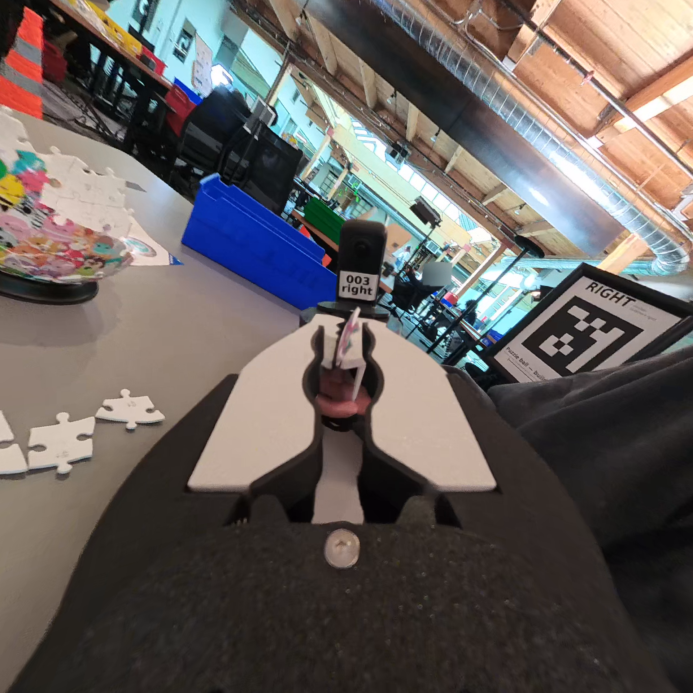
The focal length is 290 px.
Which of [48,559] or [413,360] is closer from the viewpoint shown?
[413,360]

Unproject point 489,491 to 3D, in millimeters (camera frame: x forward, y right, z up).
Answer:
(62, 30, -31)

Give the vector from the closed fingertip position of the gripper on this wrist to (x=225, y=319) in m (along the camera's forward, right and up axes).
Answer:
(0.243, -0.159, 0.026)

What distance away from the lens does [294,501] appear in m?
0.074

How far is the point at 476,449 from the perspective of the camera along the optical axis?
0.229 feet

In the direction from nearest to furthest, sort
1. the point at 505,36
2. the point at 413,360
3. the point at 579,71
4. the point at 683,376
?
the point at 413,360 < the point at 683,376 < the point at 579,71 < the point at 505,36

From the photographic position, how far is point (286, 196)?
6.827 feet

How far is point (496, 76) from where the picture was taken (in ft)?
9.492

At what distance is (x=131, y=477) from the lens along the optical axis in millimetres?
64

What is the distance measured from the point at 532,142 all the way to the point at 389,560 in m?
4.243

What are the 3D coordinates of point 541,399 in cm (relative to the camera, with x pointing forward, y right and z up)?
(38.6, 25.9, -7.1)

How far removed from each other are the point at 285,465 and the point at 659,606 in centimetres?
28.4

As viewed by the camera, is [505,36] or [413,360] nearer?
[413,360]

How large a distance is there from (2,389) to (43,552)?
10.1 centimetres

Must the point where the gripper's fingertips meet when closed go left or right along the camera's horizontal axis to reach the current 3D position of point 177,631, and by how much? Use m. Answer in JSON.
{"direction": "left", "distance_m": 0.022}

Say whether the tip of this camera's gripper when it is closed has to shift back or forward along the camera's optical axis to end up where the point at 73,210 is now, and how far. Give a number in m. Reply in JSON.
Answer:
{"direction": "forward", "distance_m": 0.134}

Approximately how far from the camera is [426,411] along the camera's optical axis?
0.264ft

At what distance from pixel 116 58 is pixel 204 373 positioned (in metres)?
3.535

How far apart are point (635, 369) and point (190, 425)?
17.53 inches

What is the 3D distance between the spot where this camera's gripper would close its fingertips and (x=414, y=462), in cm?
8.6

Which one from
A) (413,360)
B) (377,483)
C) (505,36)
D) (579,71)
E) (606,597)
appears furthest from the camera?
(505,36)

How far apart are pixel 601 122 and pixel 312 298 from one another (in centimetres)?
449.3

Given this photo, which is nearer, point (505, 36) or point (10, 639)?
point (10, 639)

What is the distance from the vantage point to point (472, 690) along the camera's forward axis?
36 millimetres

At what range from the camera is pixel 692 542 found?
0.203 meters

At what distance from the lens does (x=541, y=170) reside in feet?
11.553

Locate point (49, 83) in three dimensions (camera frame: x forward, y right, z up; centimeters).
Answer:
(302.2, -308.2, 273.7)
